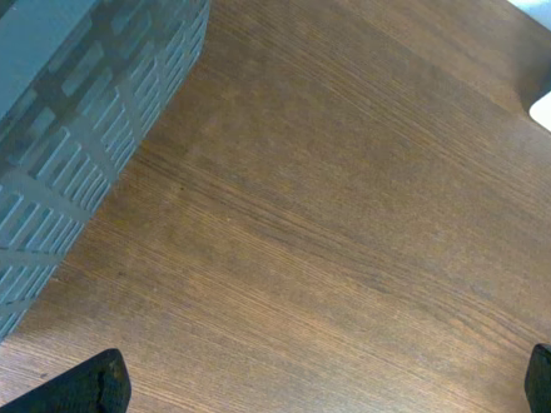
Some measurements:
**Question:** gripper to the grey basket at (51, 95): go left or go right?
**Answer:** left

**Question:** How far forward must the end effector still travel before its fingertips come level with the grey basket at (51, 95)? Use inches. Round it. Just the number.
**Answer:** 4

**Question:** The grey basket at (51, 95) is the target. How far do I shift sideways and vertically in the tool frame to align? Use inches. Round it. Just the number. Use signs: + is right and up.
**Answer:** -4, 2

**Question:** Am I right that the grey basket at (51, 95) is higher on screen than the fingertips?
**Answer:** yes

